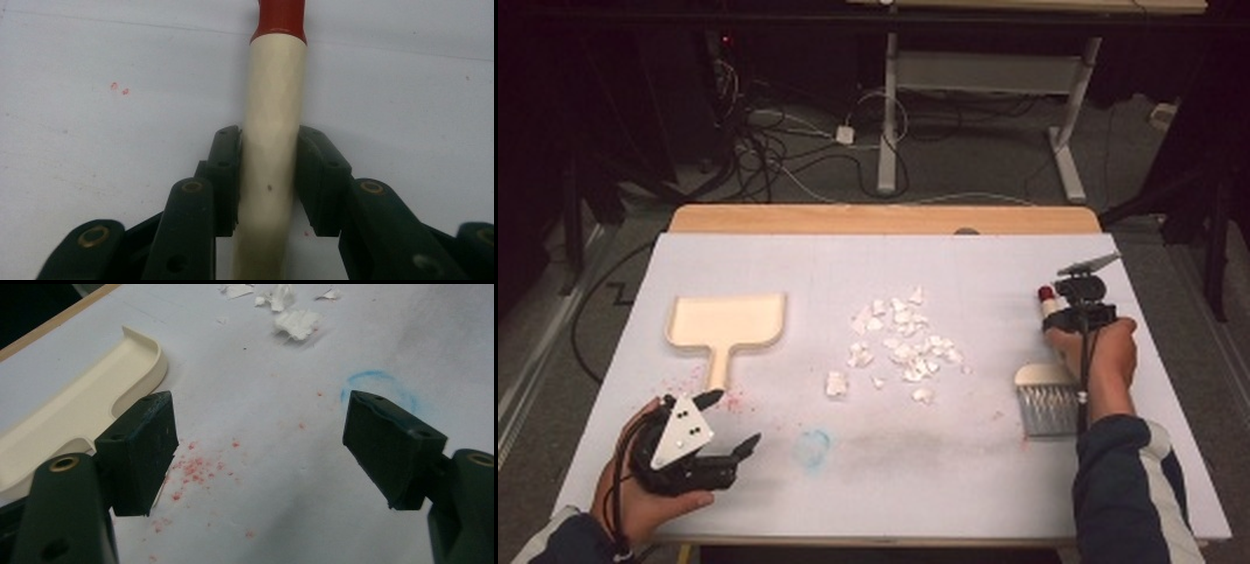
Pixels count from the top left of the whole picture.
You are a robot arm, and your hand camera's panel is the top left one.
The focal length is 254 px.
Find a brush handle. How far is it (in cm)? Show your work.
Position in the image: (274, 140)
Opposite edges: (241, 137), (295, 142)
Size in the image = √((295 - 241)² + (142 - 137)²) = 54 px
True size ≈ 1.9 cm
Depth = focal length · true size / size in the image = 254 · 1.9 / 54 = 8.9 cm
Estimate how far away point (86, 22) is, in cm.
12.1
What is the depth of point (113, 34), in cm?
12.0
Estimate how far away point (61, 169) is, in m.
0.111
